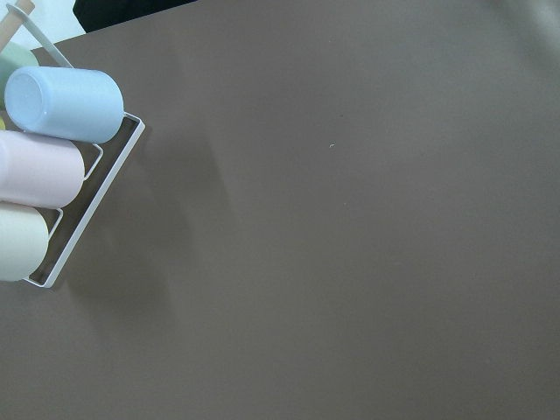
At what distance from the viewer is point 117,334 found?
0.448 m

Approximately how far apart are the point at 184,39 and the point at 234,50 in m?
0.072

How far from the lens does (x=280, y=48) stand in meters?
0.547

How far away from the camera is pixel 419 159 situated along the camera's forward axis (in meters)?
0.499

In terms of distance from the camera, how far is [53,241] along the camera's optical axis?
1.559ft

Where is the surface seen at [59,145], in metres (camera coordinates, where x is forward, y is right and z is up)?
(0.394, -0.215, 0.065)

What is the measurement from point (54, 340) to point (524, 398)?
0.507 m

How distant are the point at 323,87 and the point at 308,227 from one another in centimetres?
19.0

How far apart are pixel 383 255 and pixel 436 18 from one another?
13.39 inches

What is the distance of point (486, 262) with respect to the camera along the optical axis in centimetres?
46.2

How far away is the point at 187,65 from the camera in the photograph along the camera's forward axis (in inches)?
21.35

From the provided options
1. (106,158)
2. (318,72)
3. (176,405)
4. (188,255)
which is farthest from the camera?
(318,72)

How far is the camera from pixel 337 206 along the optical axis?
484mm

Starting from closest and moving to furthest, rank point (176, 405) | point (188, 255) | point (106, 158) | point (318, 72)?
point (176, 405) < point (188, 255) < point (106, 158) < point (318, 72)

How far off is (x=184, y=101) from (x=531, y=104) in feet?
1.460

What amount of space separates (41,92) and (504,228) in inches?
19.77

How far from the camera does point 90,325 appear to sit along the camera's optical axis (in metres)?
0.450

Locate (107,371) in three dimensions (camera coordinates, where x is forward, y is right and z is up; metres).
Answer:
(0.437, -0.186, -0.171)

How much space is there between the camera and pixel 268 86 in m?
0.531

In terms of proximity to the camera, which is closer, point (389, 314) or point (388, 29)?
point (389, 314)

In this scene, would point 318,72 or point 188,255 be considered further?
point 318,72

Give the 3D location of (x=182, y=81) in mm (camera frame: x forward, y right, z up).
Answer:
(536, -129, 172)

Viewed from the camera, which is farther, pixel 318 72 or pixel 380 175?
pixel 318 72
